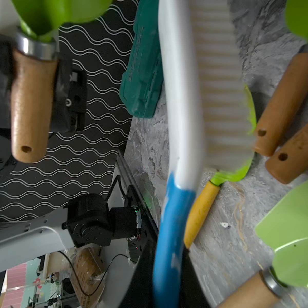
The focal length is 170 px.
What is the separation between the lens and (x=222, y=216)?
0.208 metres

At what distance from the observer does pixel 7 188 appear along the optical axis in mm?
573

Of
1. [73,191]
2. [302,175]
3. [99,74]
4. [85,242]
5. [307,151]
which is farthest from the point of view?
[73,191]

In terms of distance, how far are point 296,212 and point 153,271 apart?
13.0 cm

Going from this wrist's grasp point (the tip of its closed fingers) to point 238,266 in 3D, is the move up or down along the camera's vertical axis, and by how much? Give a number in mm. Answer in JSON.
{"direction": "down", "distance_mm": 64}

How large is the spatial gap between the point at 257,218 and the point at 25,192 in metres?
0.680

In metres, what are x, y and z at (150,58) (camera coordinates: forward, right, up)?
(0.347, -0.005, 0.181)

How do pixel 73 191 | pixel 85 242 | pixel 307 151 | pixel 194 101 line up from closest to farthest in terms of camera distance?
pixel 194 101, pixel 307 151, pixel 85 242, pixel 73 191

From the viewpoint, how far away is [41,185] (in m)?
0.605

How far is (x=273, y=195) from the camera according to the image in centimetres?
15.6

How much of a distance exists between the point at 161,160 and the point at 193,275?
0.963 feet

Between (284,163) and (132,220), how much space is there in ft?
1.069

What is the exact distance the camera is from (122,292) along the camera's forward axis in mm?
460

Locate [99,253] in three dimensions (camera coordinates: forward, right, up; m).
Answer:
(0.685, -0.208, -0.358)

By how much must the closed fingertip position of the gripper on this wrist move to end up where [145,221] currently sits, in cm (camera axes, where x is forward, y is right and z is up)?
(27.9, -2.3, -8.5)

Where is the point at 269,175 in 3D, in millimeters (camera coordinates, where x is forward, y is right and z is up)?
(162, 113, -19)

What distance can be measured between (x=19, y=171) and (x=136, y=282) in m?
0.646

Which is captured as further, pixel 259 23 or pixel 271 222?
pixel 259 23

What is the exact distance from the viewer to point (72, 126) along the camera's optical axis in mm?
180

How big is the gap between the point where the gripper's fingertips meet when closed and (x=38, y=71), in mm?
117

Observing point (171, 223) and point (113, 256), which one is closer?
point (171, 223)

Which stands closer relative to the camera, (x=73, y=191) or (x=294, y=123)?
(x=294, y=123)

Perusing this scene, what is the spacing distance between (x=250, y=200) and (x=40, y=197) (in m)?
0.667

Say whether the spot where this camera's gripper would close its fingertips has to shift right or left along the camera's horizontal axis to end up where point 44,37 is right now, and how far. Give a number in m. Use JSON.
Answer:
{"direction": "left", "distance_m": 0.065}

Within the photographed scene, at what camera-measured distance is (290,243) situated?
0.443ft

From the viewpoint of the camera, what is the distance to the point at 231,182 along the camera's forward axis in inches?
7.90

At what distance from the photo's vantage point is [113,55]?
52.7 centimetres
